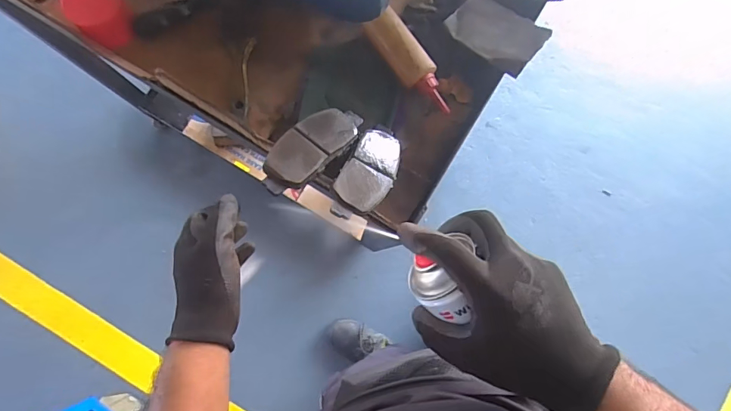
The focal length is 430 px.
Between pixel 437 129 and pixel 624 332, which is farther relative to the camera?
pixel 624 332

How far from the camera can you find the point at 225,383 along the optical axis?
0.379 metres

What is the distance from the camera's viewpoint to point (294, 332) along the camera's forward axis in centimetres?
132.9

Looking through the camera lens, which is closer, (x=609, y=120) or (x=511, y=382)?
(x=511, y=382)

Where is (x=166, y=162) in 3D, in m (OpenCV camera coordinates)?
(-0.631, -0.138, 1.378)

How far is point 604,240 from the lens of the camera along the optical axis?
4.267 ft

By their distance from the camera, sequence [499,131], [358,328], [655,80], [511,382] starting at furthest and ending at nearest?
[655,80], [499,131], [358,328], [511,382]

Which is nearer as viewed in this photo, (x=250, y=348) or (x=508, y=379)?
(x=508, y=379)

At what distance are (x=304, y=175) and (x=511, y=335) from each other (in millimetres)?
252

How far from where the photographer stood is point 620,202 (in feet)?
4.350

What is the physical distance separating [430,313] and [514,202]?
41.76 inches

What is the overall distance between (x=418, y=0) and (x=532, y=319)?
1.458 feet

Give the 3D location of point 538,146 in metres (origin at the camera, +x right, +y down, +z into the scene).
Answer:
(0.566, -0.192, 1.419)

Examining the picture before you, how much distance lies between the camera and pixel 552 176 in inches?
52.38

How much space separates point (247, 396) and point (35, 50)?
1.298 metres

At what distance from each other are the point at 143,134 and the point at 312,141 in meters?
1.135

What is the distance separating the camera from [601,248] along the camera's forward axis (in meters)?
1.300

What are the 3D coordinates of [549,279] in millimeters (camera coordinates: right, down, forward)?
(131, 53, 309)

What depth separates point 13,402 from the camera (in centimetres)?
149.2

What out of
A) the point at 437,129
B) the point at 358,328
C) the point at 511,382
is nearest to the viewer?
the point at 511,382

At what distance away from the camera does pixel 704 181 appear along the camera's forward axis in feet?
4.545

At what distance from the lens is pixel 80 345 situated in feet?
4.136

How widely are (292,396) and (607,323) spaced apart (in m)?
0.956
